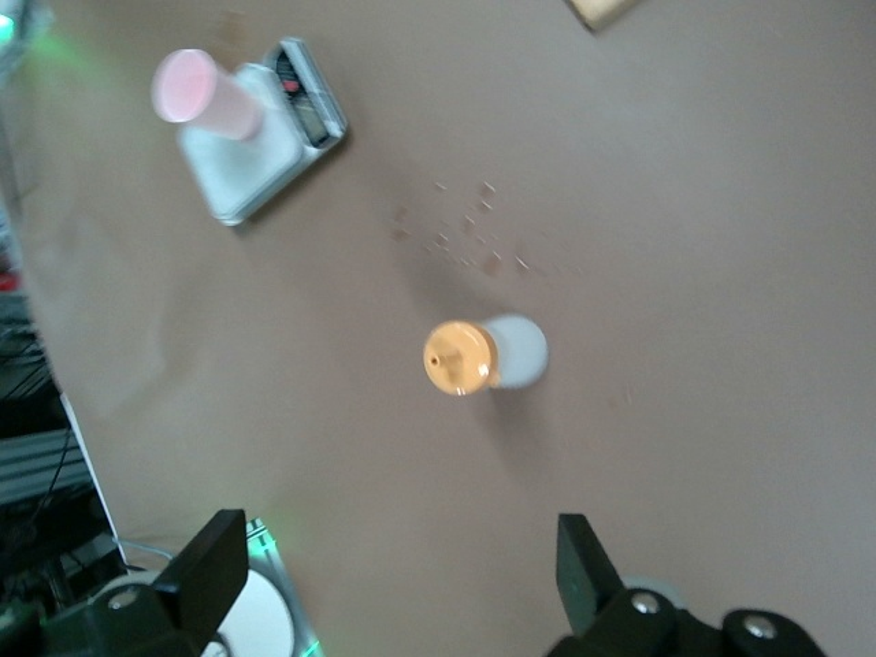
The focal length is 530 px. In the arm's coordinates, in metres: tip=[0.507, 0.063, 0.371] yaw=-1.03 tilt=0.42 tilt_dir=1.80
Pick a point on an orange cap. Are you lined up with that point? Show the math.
Orange cap: pixel (460, 355)
Spot straight below the gripper: (580, 393)
Offset right in the picture ≈ -0.062 m
Offset up in the picture ≈ 0.044 m
Picture right, in the arm's axes = (cos(yaw), sin(yaw)) = (cos(-1.03), sin(-1.03)) = (0.515, -0.857)
Picture up, in the arm's axes = (-sin(yaw), cos(yaw)) = (0.857, 0.515)
Move = offset right × picture right + offset up × picture up = -0.062 × (0.515, -0.857) + 0.044 × (0.857, 0.515) = (0.006, 0.076) m
Goal = tip + move = (0.507, 0.063) + (0.006, 0.076) = (0.513, 0.139) m
Distance to move = √(0.006² + 0.076²) = 0.076 m
Lined up (within 0.02 m)? 0.076 ≥ 0.02, so no
